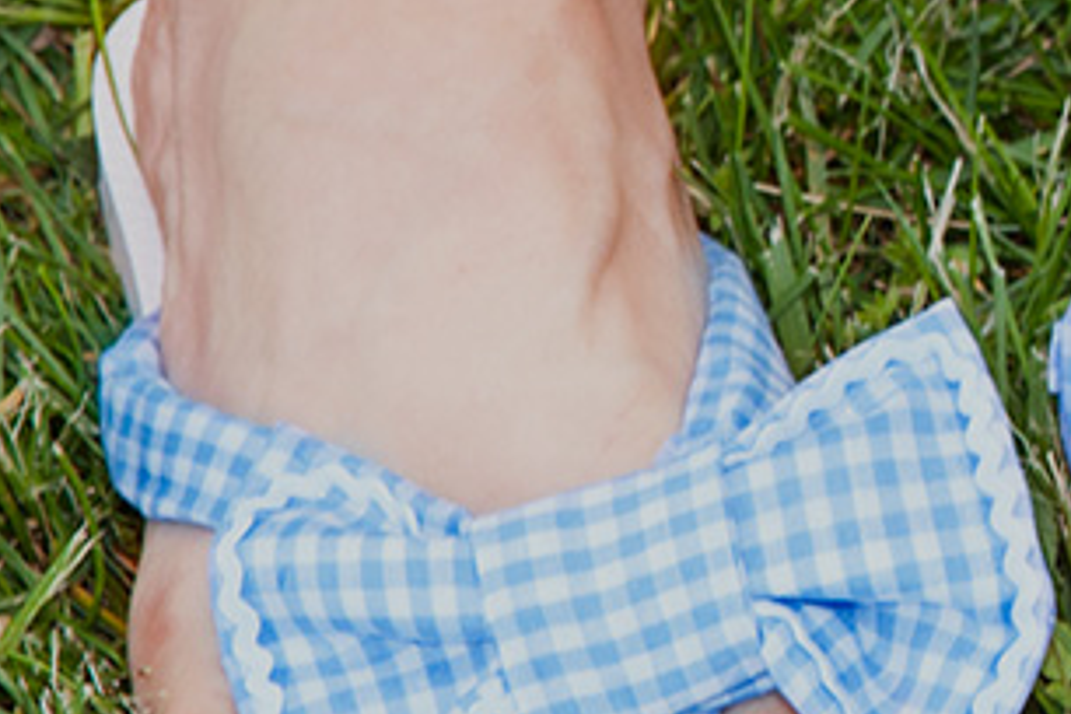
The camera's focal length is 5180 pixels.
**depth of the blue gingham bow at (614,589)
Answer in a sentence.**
The distance between the lens and the blue gingham bow at (614,589) is 61.1 centimeters.

